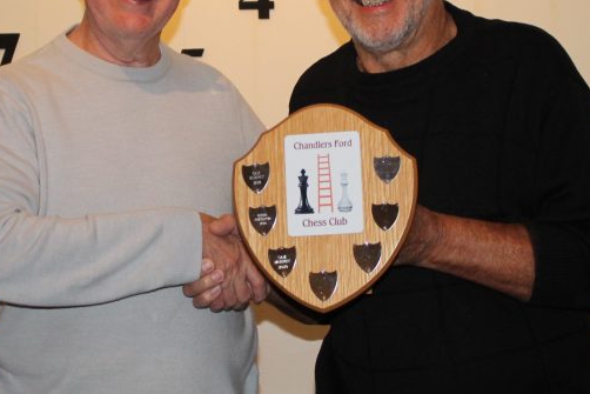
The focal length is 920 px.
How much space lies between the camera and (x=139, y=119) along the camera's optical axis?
5.46 feet

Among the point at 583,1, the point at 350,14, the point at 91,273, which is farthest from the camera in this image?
the point at 583,1

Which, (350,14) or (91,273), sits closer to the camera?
(91,273)

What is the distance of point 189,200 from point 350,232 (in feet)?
1.02

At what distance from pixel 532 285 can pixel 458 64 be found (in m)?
0.42

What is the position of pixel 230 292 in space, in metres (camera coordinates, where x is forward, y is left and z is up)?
(1.59, 0.11, -0.16)

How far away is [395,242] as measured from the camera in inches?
58.5

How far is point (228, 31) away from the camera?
2.64 m

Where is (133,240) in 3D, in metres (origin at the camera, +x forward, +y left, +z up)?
(1.47, 0.26, -0.07)

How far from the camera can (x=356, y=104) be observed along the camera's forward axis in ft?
5.80

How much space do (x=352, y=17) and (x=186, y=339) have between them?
0.66m

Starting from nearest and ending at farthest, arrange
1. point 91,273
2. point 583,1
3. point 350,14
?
point 91,273 < point 350,14 < point 583,1

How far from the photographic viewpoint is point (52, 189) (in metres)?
1.58

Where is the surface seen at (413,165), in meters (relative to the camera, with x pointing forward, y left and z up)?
(1.49, -0.19, 0.05)

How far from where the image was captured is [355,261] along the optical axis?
5.00 ft

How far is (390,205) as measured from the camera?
4.89 ft

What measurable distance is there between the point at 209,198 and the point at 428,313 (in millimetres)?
441

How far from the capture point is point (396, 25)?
1688mm

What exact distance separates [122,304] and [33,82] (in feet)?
1.38

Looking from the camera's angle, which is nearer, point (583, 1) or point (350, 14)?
point (350, 14)

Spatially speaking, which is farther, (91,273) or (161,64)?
(161,64)

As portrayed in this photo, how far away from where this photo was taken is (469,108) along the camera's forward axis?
1.65 m

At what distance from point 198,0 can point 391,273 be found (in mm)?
1273
